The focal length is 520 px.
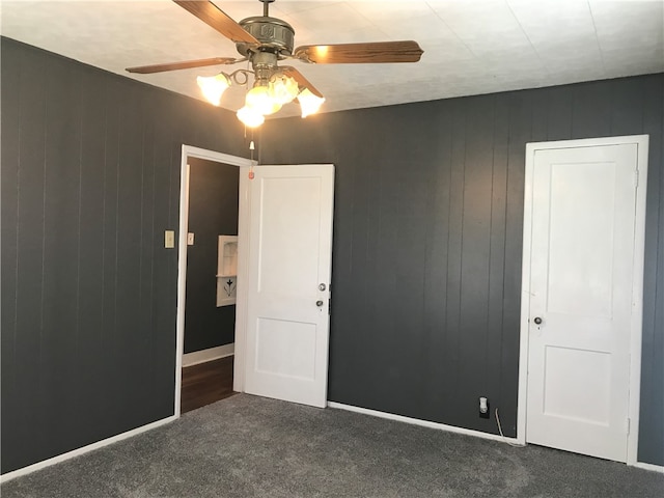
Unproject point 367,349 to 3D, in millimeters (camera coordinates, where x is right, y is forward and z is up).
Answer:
(286, 4129, -799)

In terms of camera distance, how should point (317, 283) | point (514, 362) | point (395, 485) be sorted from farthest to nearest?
point (317, 283) > point (514, 362) > point (395, 485)

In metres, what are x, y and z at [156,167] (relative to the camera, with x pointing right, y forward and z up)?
(-1.24, 3.64, 0.57)

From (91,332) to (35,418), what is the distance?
567 millimetres

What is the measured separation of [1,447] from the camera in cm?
284

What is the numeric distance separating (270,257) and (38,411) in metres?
2.03

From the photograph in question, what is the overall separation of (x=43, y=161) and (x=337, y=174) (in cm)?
213

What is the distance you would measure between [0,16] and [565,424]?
3.99m

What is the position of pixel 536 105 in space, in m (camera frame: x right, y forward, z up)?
(1.38, 3.48, 0.97)

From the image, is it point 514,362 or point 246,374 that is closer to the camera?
point 514,362

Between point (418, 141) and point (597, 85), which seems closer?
point (597, 85)

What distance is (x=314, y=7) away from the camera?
7.43 feet

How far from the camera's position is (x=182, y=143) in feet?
12.6

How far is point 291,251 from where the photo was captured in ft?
14.2

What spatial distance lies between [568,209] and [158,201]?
2789 mm

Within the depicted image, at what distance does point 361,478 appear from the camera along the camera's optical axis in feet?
9.87

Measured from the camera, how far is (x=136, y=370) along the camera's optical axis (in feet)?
11.8

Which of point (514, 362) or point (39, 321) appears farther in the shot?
point (514, 362)

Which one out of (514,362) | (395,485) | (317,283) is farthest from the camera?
(317,283)

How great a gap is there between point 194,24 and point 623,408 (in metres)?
3.33

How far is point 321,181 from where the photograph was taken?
419 centimetres

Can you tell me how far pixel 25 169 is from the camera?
2.88m

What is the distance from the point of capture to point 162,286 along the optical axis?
12.2 feet
